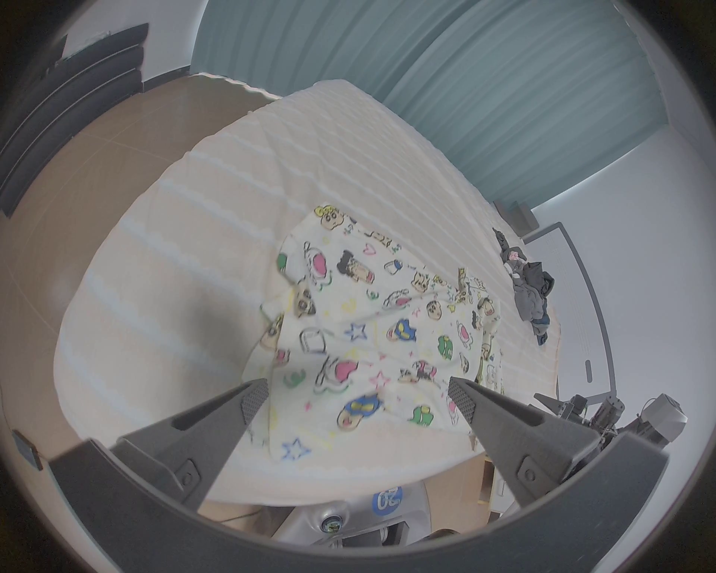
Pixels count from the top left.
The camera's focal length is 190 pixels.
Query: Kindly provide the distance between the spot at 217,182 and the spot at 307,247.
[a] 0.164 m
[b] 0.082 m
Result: a
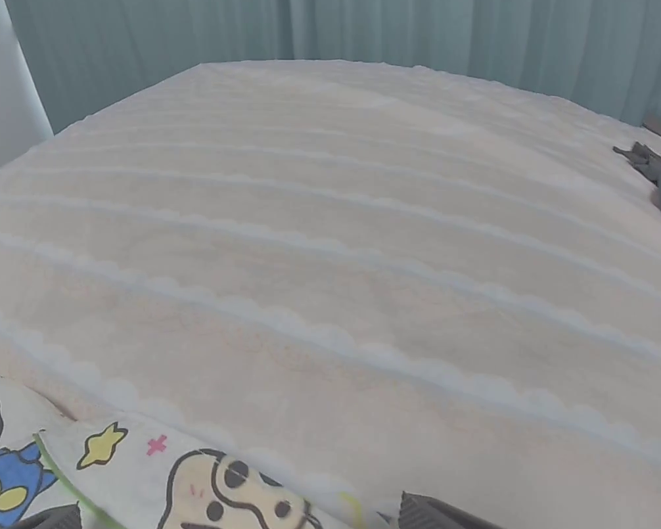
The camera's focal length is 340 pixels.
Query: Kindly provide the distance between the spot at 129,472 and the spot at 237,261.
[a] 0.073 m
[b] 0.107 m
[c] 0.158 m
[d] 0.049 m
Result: c
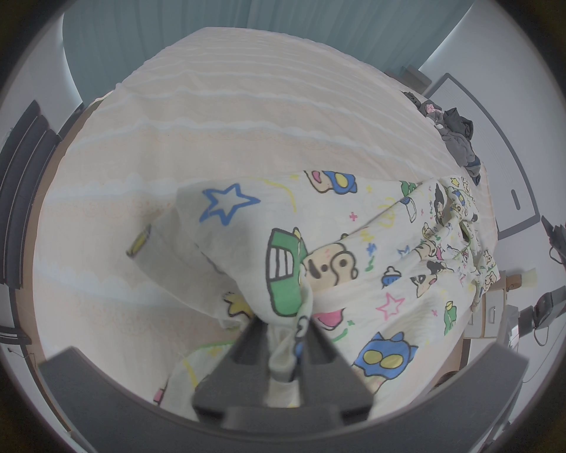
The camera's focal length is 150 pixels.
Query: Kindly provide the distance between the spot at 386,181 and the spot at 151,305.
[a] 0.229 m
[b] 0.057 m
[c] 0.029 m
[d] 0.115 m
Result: a
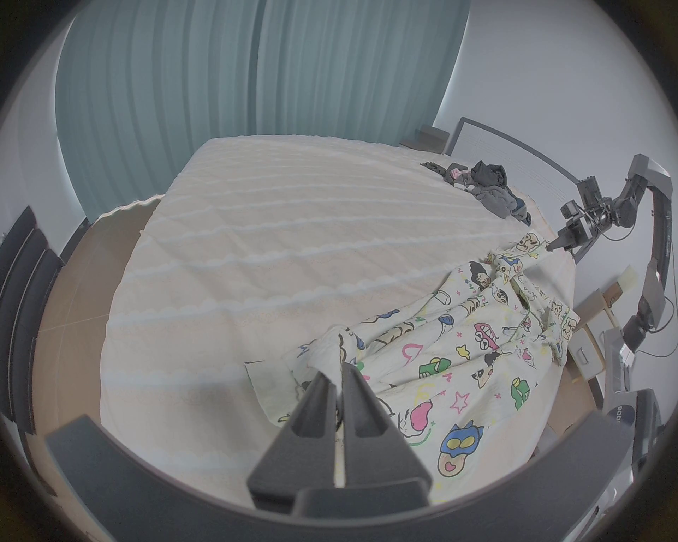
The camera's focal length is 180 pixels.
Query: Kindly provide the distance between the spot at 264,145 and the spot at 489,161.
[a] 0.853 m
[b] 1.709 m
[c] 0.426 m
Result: b
